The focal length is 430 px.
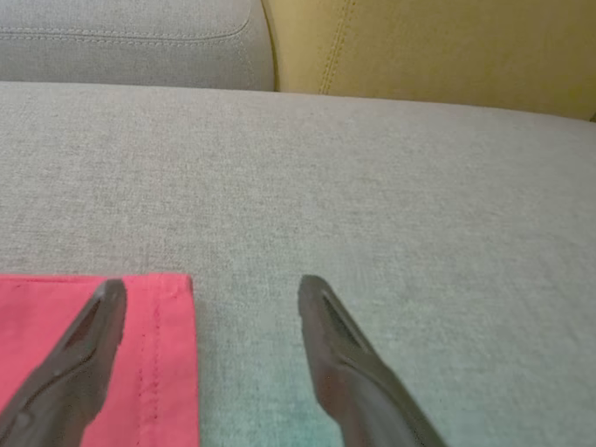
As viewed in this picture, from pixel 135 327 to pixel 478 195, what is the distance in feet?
0.602

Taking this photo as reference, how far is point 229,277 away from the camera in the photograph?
16.2cm

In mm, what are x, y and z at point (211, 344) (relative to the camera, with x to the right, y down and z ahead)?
(-29, 41, 141)

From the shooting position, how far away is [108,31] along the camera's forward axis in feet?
1.274

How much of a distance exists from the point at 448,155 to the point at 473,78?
0.624 ft

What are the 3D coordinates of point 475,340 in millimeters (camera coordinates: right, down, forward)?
(64, 44, 171)

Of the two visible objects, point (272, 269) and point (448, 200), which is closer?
point (272, 269)

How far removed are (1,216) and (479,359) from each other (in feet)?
0.632

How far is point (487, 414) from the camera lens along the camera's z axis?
0.151 metres

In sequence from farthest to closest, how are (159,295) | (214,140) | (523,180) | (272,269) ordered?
(523,180)
(214,140)
(272,269)
(159,295)

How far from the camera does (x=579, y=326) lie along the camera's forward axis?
0.191 m

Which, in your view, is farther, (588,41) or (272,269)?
(588,41)

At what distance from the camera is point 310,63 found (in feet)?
1.414

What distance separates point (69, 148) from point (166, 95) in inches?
3.27

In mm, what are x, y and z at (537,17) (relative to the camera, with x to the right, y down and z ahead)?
(185, -161, 390)

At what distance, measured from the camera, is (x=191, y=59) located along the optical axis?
419mm

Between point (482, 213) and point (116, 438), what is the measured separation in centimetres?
19.3

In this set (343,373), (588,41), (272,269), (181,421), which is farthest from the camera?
(588,41)

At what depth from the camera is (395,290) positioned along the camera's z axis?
17.8 centimetres

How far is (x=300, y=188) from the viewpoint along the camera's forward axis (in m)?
0.212

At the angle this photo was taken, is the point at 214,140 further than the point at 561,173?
No

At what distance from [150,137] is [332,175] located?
0.096 meters

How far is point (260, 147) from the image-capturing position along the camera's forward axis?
232 mm
